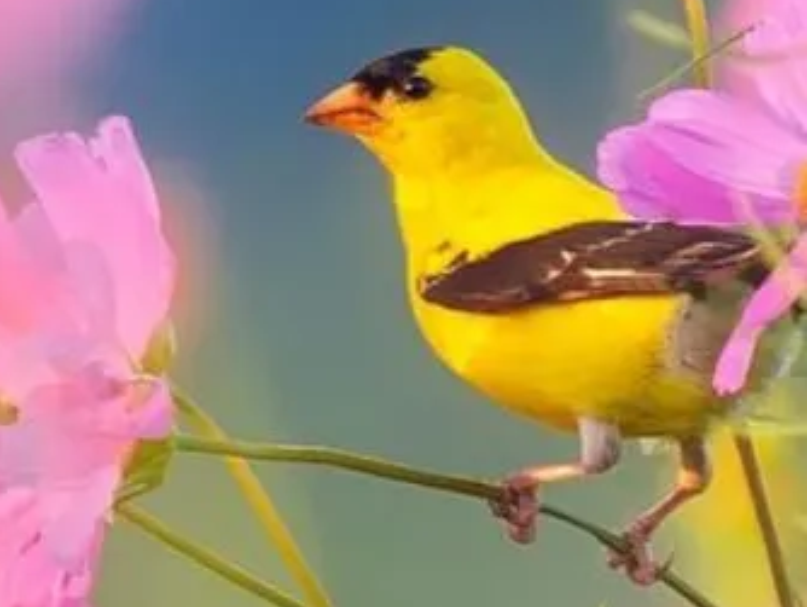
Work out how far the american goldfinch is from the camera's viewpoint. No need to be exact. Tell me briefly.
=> The american goldfinch sits about 68 cm away.
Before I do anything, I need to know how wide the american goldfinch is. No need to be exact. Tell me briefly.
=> I'd estimate 5 cm.
